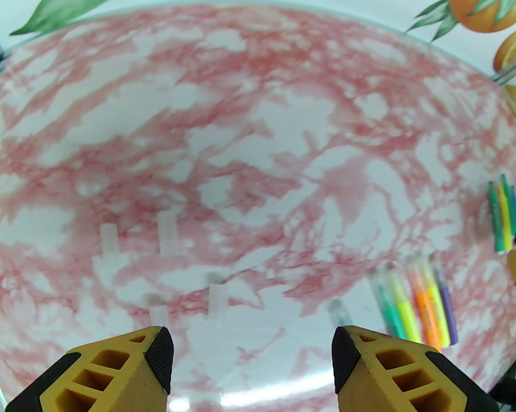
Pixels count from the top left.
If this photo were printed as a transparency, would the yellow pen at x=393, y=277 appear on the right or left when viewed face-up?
right

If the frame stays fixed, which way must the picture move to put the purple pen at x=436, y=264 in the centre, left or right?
left

